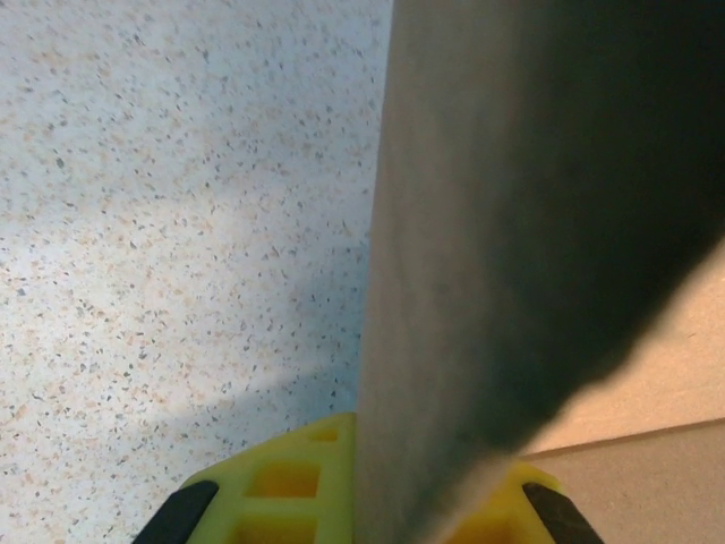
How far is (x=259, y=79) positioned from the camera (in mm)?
239

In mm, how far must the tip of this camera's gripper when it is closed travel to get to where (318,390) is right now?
147

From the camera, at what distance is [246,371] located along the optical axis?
232mm

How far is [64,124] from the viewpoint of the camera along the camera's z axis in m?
0.229

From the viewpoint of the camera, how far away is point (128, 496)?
22.4 cm

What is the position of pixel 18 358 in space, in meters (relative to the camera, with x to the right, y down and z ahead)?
(-0.176, 0.045, 0.223)

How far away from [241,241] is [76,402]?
11.8cm

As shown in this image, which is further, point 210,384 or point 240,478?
point 210,384

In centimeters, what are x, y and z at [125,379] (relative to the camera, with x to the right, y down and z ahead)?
(-12.3, 5.6, 22.7)

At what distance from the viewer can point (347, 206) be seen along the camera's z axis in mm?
241

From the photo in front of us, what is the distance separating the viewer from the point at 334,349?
23.7cm

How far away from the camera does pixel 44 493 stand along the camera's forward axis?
0.221 meters

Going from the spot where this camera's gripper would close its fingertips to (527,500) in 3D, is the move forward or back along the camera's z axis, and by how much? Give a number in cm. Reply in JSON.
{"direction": "back", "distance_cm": 3.5}

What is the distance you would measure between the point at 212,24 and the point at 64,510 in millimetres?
266

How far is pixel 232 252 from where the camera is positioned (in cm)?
23.4

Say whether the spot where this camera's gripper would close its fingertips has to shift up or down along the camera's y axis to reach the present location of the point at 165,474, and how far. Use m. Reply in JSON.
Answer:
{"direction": "down", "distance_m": 0.071}

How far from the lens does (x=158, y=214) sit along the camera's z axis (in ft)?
0.760

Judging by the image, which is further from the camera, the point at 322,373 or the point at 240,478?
the point at 322,373

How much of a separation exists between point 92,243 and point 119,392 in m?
0.079

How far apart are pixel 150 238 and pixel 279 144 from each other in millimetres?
85

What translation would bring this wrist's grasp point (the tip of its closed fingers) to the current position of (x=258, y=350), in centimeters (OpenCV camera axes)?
(-5.6, 0.8, 14.0)

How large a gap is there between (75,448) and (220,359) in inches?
3.34

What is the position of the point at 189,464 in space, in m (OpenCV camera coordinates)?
(-0.090, 0.100, 0.228)

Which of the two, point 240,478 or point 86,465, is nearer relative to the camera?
point 240,478

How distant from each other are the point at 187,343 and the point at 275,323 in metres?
0.047
